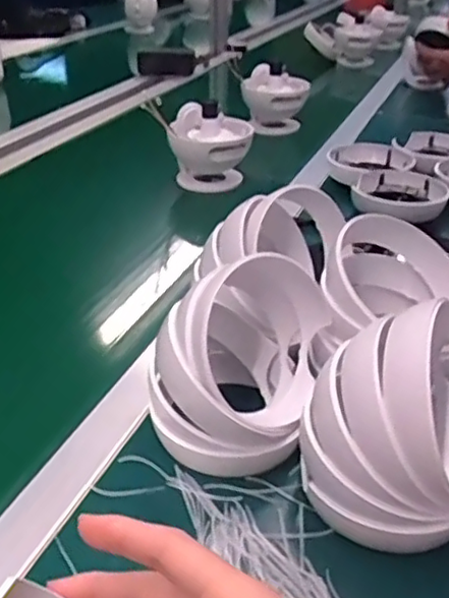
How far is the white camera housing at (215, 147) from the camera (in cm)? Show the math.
Endpoints: (209, 100), (209, 193)
True size ~ 12.9 cm
Size in pixels = 193 - 100 = 93 px
Focal length ~ 660 px
Depth = focal length * true size / size in pixels = 660 * 12.9 / 93 = 91.5 cm
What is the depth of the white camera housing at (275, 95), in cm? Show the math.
Endpoints: (268, 63), (268, 135)
True size ~ 12.6 cm
Size in pixels = 135 - 63 = 72 px
Depth = focal length * true size / size in pixels = 660 * 12.6 / 72 = 115.5 cm
